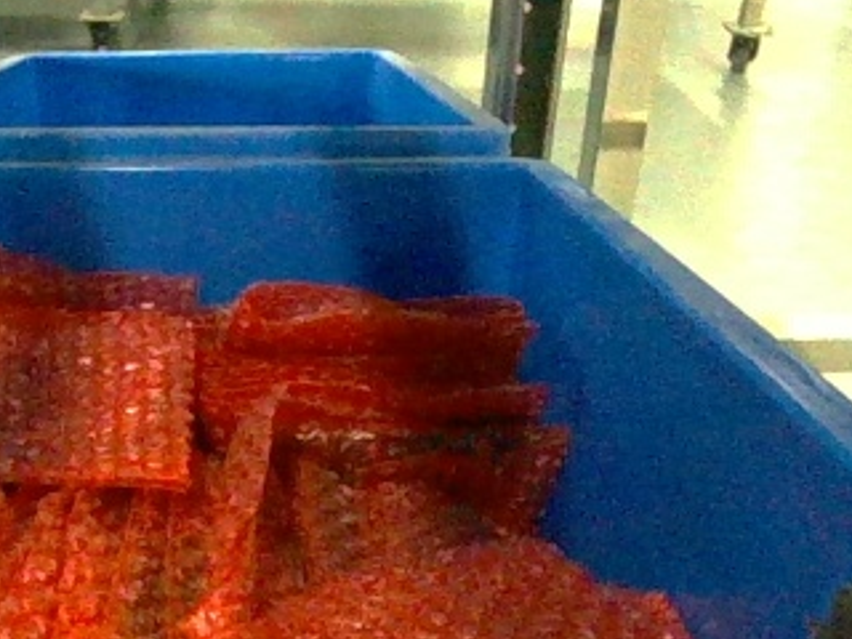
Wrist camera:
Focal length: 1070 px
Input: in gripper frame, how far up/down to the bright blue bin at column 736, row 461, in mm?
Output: down 98
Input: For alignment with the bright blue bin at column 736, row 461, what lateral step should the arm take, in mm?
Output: right 112
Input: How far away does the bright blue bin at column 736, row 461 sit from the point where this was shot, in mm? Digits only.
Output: 293
